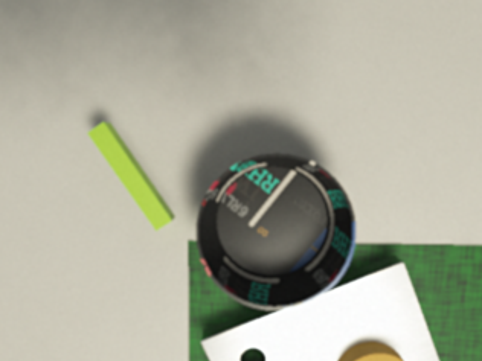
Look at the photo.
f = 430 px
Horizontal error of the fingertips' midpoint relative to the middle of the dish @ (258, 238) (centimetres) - 3.3 centimetres
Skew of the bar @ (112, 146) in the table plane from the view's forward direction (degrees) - 34°
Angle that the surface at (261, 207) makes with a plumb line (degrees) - 90°
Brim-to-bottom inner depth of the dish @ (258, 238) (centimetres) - 3.1 centimetres
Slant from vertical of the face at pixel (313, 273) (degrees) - 17°
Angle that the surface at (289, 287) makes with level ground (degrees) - 74°
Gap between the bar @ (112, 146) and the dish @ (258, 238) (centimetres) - 1.8 centimetres
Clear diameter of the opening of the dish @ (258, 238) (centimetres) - 7.8 centimetres
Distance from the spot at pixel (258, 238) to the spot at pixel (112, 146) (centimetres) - 9.6 centimetres
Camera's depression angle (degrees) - 84°
